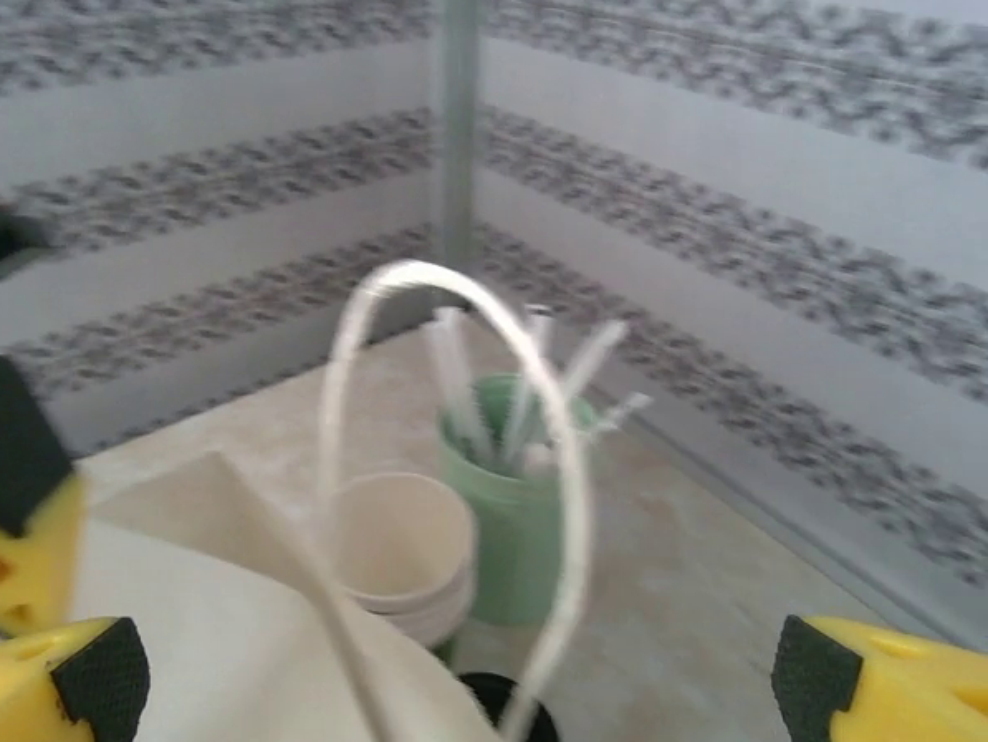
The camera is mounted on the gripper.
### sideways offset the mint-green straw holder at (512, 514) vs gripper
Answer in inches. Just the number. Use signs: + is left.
-1.3

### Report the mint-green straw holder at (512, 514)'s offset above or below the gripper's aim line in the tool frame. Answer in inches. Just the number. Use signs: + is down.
6.4

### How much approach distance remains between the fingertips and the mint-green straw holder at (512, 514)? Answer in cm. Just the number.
26.4

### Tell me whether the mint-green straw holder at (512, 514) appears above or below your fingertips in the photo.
above

